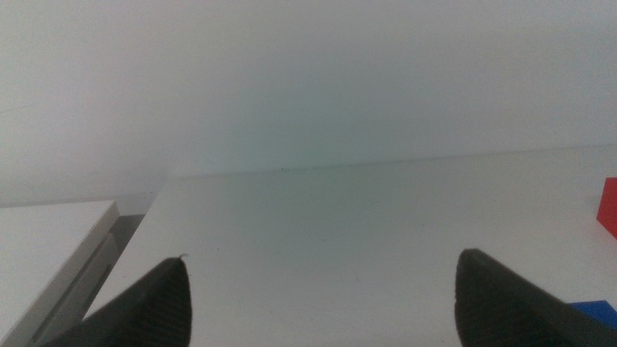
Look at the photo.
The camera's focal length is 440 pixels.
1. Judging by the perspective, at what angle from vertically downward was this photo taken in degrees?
65
